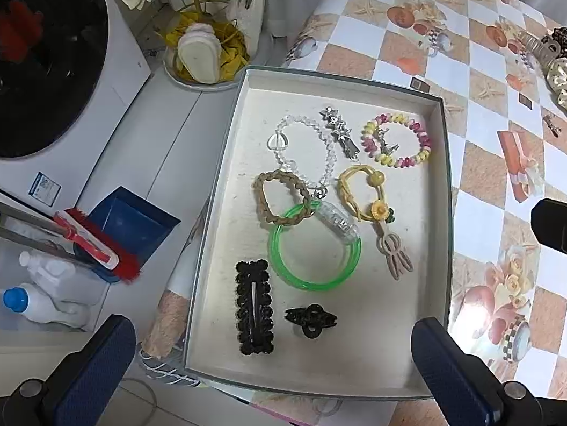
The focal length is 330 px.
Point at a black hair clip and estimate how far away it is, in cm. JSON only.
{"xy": [254, 312], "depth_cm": 27.3}
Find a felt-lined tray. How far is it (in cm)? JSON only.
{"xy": [362, 359], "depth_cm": 26.7}
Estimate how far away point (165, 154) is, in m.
0.98
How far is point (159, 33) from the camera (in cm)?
111.2
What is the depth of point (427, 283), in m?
0.28
